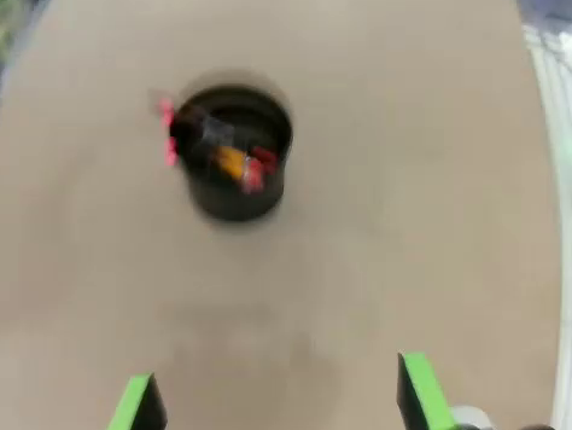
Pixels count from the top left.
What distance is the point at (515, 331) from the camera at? Around 353 mm.
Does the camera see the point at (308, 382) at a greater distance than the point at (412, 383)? Yep.
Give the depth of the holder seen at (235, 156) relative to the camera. Around 292 mm.
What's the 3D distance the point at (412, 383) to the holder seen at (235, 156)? Around 207 mm.
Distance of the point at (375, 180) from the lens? Around 390 mm.
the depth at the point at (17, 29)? Around 1381 mm.
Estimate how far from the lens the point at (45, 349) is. Around 321 mm.
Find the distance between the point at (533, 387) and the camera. Around 338 mm.
